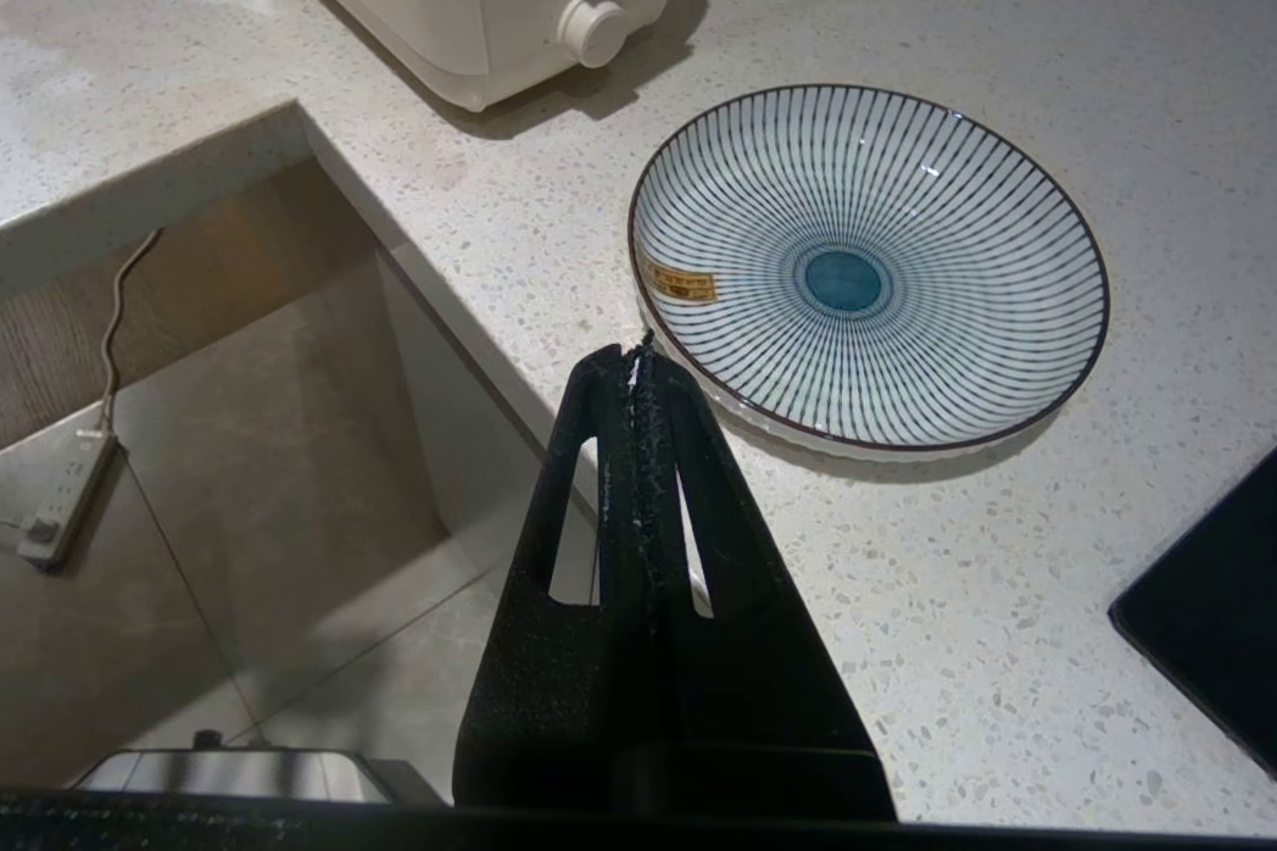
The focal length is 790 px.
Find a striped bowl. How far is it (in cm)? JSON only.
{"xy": [866, 257], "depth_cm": 33.4}
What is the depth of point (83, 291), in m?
1.429
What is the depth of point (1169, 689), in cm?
25.8
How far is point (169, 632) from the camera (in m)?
1.126
